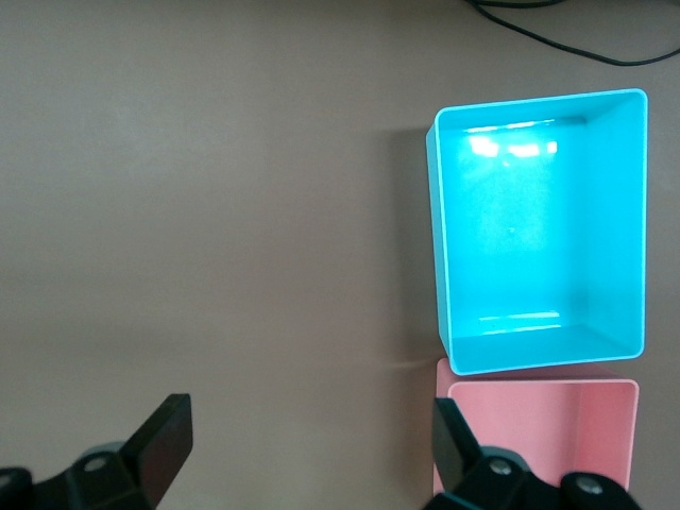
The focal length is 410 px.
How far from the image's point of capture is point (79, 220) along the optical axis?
57.4cm

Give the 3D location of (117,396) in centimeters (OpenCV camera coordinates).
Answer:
(-33.8, 21.0, 61.2)

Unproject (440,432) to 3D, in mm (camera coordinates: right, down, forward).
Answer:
(32, 58, 134)

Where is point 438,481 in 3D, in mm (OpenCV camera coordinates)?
(144, 339, 614)

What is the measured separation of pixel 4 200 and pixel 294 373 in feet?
1.559

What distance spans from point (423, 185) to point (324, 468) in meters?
0.452

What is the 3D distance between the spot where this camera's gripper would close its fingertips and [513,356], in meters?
0.436

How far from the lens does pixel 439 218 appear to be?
499 millimetres

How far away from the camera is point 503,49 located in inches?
21.46

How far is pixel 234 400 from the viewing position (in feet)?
2.015

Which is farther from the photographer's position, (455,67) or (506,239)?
(506,239)

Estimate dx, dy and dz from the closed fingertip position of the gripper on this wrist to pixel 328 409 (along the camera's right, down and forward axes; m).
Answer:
(-0.010, 0.170, 0.454)

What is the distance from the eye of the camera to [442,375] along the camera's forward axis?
0.566 metres

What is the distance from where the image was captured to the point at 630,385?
1.713 feet

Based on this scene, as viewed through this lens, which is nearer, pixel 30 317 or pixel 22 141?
pixel 22 141

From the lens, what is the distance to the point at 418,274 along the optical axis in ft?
1.933

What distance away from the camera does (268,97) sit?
55.1cm

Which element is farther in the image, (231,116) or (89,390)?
(89,390)

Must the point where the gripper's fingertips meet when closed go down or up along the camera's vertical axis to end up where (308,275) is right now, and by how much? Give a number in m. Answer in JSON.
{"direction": "up", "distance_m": 0.033}

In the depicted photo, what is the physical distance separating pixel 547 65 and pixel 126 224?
618 millimetres

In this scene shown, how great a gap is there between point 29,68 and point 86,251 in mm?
252

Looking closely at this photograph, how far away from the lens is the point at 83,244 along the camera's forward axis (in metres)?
0.579

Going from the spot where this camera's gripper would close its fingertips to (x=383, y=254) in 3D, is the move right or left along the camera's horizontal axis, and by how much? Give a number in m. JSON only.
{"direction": "right", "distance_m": 0.068}

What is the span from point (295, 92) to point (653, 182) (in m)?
0.514

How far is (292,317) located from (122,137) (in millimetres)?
341
